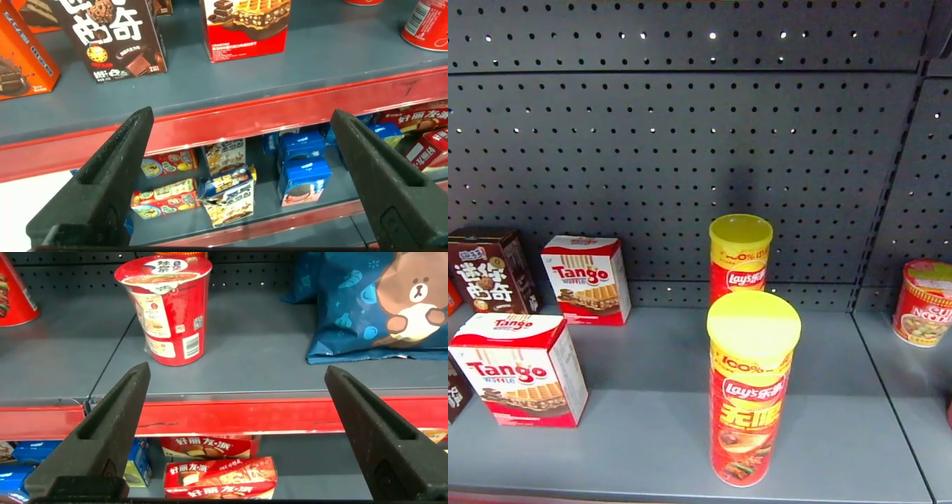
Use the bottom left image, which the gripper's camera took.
**Question:** Please tell me whether the point at (374, 321) or the point at (419, 451) is farther from the camera.
**Answer:** The point at (374, 321)

**Question:** Less than 40 cm between the lens and the bowl at (168, 309)? Reply YES or NO.
**Answer:** YES

**Question:** For the log: distance between the bowl at (168, 309) and the point at (16, 419)?
**Answer:** 20.9 cm

